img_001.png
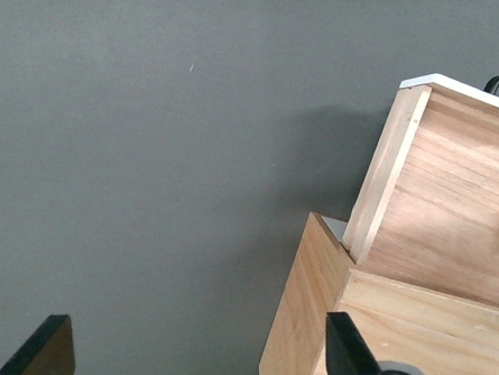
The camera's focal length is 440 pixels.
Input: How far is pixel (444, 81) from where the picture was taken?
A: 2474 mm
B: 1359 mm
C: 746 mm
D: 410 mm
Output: D
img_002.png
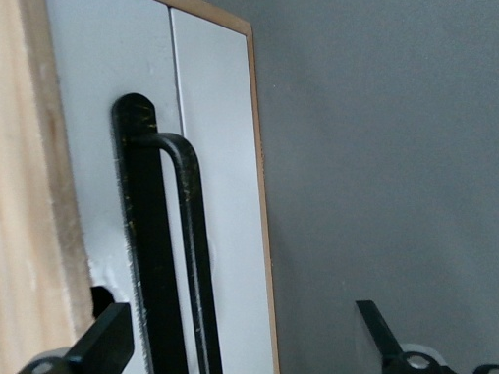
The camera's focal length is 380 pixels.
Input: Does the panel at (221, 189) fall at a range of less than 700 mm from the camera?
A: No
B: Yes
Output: B
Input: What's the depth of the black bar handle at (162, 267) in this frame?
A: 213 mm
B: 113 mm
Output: A
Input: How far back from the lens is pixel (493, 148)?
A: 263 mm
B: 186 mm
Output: A
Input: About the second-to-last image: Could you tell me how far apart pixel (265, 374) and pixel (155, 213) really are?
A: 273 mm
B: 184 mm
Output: A
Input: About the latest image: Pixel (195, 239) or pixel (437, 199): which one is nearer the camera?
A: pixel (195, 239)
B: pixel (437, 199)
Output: A
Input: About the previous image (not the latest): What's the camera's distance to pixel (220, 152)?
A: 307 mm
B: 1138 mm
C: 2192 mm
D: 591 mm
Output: D
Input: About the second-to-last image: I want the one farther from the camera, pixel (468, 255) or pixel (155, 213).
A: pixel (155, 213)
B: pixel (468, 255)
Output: A
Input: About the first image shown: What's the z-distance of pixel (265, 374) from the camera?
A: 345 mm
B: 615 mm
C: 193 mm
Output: B
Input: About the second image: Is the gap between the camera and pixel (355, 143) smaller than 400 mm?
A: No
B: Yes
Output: B
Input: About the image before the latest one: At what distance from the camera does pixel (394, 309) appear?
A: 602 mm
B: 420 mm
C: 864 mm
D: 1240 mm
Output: B
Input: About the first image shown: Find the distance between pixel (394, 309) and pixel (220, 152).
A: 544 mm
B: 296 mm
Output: B
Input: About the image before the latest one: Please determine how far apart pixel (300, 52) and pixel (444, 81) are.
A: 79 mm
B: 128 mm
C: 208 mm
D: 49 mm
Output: C
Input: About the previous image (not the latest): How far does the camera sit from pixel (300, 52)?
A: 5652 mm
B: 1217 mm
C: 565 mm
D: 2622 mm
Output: C
